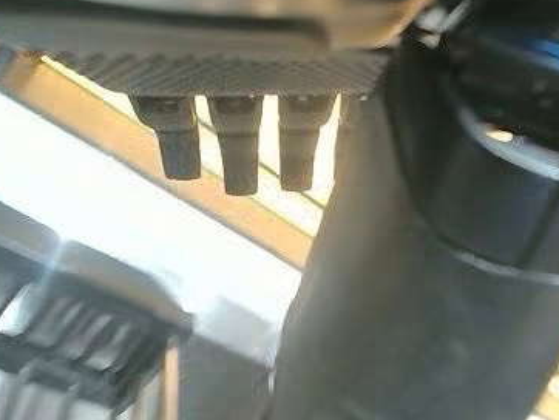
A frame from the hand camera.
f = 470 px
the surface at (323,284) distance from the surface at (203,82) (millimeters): 46
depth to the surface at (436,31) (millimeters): 56
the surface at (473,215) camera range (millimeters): 47
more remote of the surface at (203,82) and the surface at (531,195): surface at (203,82)
